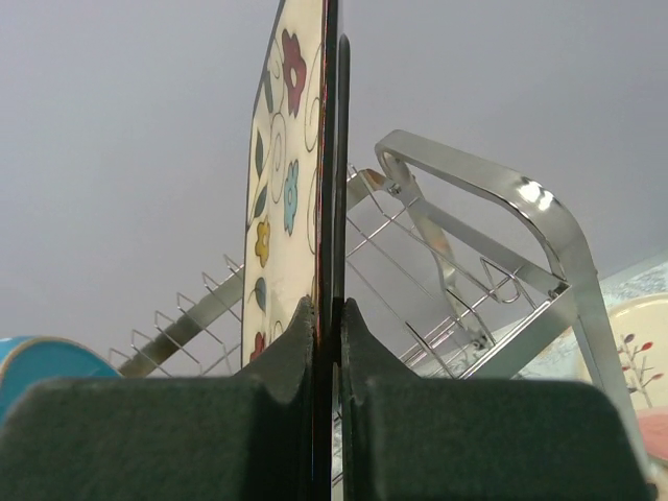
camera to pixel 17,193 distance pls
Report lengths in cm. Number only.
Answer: 43.2
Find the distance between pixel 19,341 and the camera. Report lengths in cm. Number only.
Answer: 27.5
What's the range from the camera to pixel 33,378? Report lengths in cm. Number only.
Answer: 26.7
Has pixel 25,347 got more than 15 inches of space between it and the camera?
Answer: no
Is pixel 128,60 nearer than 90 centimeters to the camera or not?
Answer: yes
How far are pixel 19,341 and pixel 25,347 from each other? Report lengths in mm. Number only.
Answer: 6
